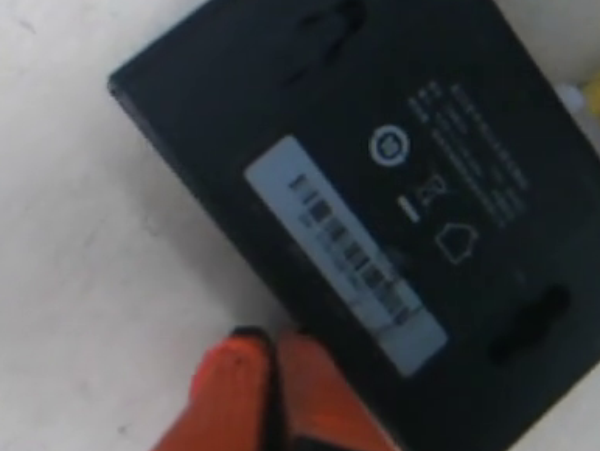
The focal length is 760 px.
Depth of point (30, 369) from the viewer? I need it in millimetres. Just the number.
=> 118
How far into the scene is point (45, 414), counting from the camera? I need it in millimetres. Just the number.
=> 120
Ranking point (244, 297) and point (300, 192) by distance from the camera, which comes out farther?
=> point (244, 297)
